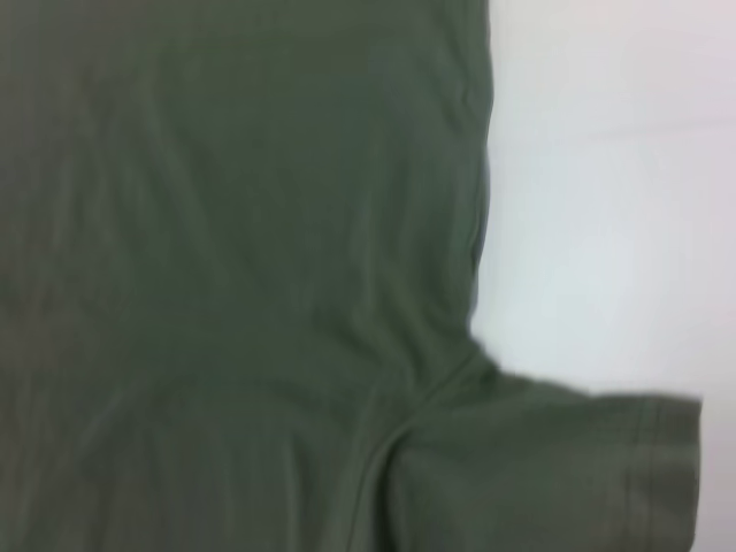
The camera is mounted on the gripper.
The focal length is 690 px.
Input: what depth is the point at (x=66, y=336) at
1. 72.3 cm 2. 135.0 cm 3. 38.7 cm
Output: 3. 38.7 cm
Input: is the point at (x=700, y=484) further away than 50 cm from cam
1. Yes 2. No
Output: 2. No
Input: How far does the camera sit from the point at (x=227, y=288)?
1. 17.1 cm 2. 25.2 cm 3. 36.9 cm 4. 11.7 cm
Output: 3. 36.9 cm
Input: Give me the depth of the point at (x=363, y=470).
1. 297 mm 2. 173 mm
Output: 1. 297 mm
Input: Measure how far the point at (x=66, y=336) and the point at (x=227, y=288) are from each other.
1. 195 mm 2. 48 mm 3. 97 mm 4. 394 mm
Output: 3. 97 mm
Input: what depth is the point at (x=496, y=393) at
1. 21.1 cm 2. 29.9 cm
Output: 2. 29.9 cm
